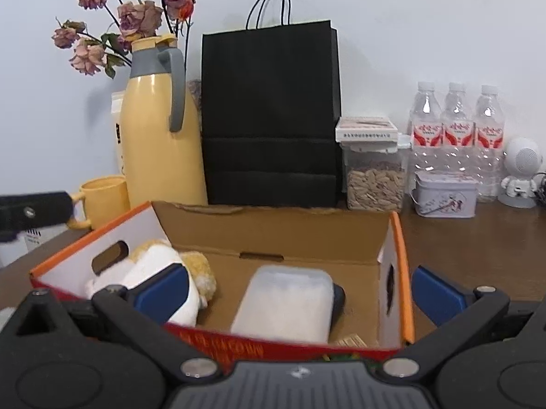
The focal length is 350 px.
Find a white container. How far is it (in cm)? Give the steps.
Position in the image: (286, 303)
Edge pixels: (242, 299), (332, 309)
Span in pixels = √((332 - 242)² + (309 - 299)²) = 91 px
Actual span ≈ 6.5 cm
Distance from the camera = focal length · actual span / span in pixels = 350 · 6.5 / 91 = 25.0 cm
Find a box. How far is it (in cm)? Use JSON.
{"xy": [358, 247], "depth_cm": 40.4}
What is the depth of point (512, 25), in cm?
53.5
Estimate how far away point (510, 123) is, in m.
0.593
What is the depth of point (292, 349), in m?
0.187
